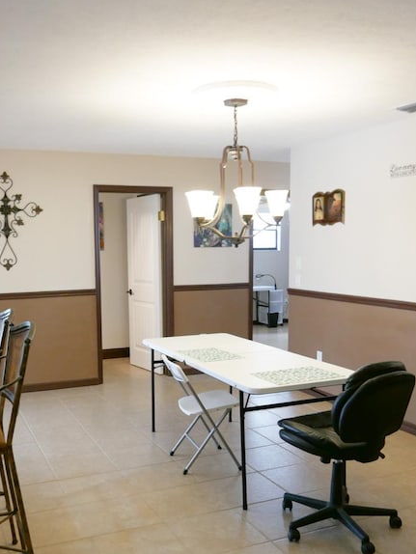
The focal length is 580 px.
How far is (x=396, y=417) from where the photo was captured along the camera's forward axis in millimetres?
2694

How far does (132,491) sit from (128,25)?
2467 mm

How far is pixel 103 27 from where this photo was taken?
250cm

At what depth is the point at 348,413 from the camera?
2554mm

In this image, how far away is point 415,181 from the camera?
4436mm

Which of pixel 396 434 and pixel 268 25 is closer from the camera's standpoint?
pixel 268 25

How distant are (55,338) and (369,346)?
9.73 feet

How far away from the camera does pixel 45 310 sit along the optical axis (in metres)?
5.60

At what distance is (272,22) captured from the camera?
2.52 metres

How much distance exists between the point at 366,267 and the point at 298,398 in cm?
140

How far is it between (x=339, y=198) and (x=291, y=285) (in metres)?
1.08

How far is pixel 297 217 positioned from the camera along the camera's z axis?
5747 millimetres

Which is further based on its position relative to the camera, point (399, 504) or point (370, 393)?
point (399, 504)

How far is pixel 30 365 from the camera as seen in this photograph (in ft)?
18.3

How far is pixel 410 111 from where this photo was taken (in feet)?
14.0

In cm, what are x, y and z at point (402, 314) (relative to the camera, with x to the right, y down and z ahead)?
(149, 29, 455)

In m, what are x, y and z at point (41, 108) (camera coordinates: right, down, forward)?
(-1.12, -1.13, 3.89)

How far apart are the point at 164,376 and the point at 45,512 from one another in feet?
10.4

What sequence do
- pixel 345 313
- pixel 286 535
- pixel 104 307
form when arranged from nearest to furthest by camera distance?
pixel 286 535
pixel 345 313
pixel 104 307

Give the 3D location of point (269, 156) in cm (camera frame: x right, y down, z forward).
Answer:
(66, -129, 637)

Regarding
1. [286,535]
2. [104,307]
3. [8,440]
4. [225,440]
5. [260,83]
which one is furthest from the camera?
[104,307]

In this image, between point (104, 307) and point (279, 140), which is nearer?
point (279, 140)

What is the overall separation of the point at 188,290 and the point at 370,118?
8.77ft
